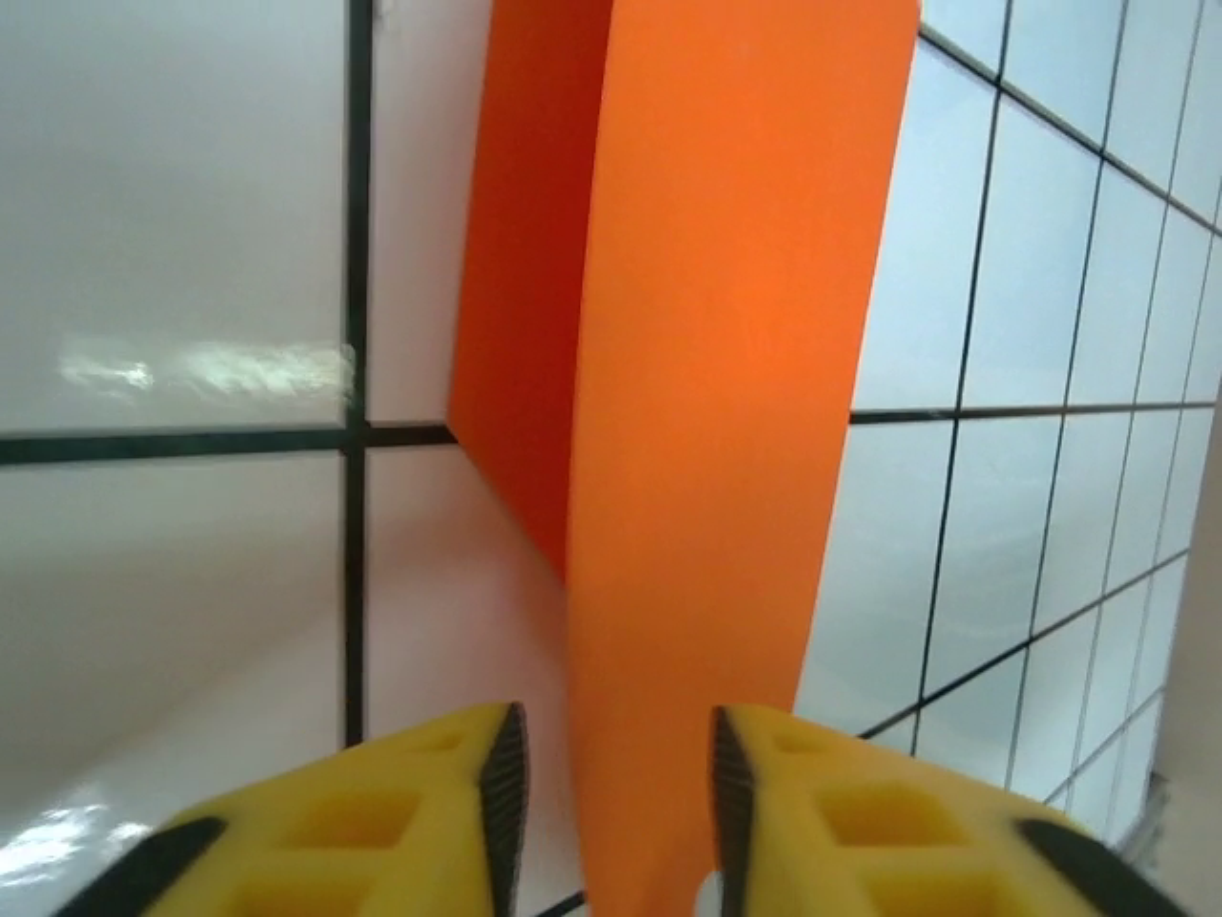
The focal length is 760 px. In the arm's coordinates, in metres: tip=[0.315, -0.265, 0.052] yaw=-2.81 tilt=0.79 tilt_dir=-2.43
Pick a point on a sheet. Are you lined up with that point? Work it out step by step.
Sheet: at (726, 362)
Where the gripper would land if lowered vertically: (436, 633)
Offset right in the image ≈ 0.057 m
Offset up in the image ≈ 0.043 m
Image right, in the arm's axes = (cos(yaw), sin(yaw)) = (cos(-2.81), sin(-2.81)) = (-0.946, -0.326)
Image up, in the arm's axes = (-sin(yaw), cos(yaw)) = (0.326, -0.946)
Move = offset right * image right + offset up * image up = 0.057 * (-0.946, -0.326) + 0.043 * (0.326, -0.946) = (-0.040, -0.059) m
New position = tip + move = (0.315, -0.265) + (-0.040, -0.059) = (0.275, -0.324) m
Distance to move = sqrt((-0.040)^2 + (-0.059)^2) = 0.071 m
Lined up (within 0.02 m)? 0.071 >= 0.02, so no
